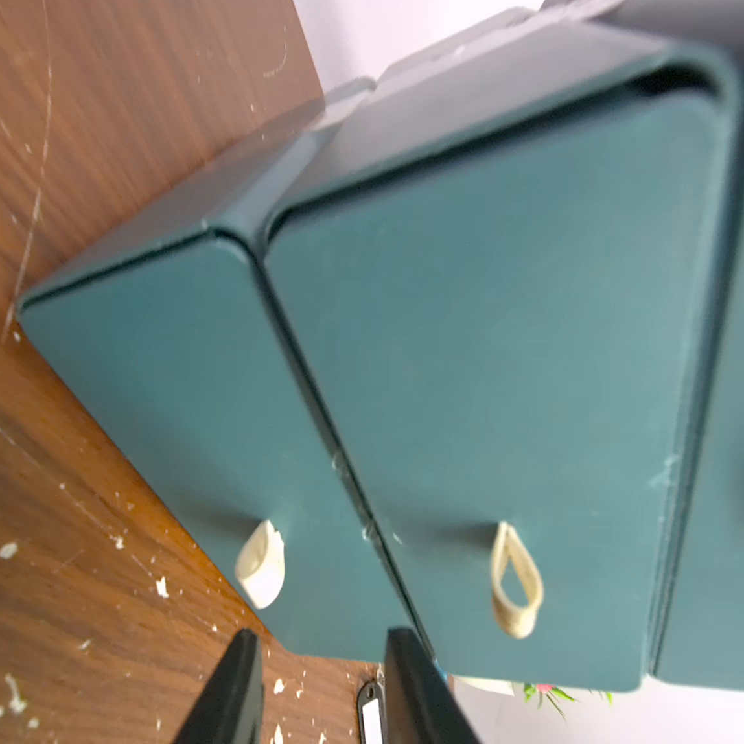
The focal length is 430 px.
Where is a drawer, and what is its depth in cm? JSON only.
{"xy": [490, 286], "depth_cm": 7.6}
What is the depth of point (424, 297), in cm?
8.0
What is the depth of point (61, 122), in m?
0.141
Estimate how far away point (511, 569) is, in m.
0.117
